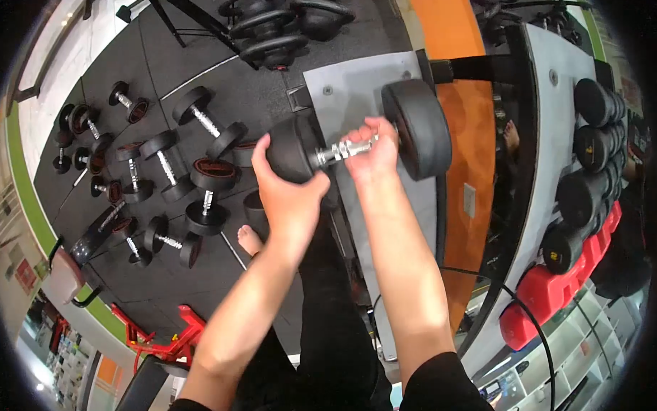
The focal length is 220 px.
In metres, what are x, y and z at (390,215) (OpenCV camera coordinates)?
(0.082, 0.012, 0.283)

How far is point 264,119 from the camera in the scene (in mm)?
729

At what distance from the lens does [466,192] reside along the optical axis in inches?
26.54

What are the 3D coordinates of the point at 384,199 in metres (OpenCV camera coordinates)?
(0.076, -0.009, 0.294)

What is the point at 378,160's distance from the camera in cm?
30.9

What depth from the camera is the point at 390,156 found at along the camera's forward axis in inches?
12.04

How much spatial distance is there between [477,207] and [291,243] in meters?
0.674

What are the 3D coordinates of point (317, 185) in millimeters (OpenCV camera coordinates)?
(-15, -27, 295)

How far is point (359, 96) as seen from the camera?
0.390 m

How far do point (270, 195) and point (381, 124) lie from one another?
20.1 cm

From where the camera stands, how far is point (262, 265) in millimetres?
247

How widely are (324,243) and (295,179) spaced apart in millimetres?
277

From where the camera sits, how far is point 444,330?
222mm

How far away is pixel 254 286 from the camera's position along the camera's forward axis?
24.0 centimetres

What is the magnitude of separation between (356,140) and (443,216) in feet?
1.102

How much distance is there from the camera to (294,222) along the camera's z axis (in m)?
0.267

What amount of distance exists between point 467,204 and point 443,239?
24.6 centimetres

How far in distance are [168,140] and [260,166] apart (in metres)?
0.737
